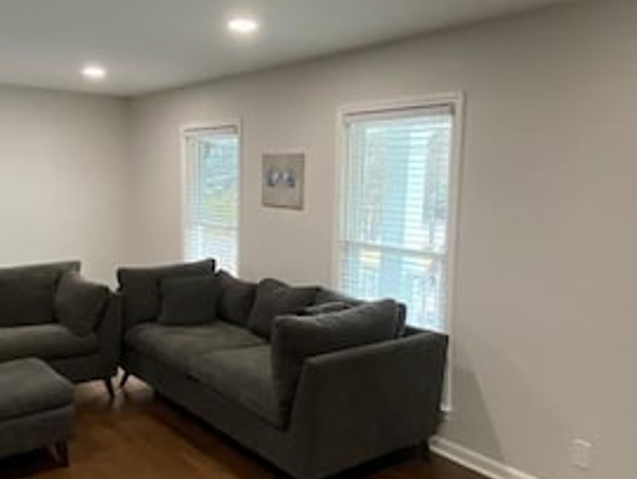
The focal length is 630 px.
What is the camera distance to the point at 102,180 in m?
6.55

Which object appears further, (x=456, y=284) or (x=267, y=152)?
(x=267, y=152)

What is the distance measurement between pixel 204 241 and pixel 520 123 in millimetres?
3360

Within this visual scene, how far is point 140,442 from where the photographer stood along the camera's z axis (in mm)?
3682

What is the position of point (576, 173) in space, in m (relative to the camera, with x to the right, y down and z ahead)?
(1.20, -0.30, 2.98)

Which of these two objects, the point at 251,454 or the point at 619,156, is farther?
the point at 251,454

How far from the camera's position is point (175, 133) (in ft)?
19.4

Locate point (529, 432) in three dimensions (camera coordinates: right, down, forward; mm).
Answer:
(1067, 995, 3194)

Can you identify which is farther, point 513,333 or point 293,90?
point 293,90

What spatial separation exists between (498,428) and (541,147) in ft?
4.85

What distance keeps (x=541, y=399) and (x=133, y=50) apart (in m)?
3.27

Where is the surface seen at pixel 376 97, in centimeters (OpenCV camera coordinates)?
(35, -86, 391)

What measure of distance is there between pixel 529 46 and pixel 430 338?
156 cm

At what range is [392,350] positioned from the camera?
3195 mm

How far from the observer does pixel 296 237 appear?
459 centimetres

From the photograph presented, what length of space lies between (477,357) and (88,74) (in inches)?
150

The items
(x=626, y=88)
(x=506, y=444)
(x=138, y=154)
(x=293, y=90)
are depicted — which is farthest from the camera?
(x=138, y=154)

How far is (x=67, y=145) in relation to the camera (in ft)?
20.6

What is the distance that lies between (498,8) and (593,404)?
1.94m

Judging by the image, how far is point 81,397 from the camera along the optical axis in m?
4.45

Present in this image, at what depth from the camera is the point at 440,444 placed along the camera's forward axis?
12.0 feet

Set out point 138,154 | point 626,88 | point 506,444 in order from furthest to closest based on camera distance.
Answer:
1. point 138,154
2. point 506,444
3. point 626,88

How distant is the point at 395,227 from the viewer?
393cm
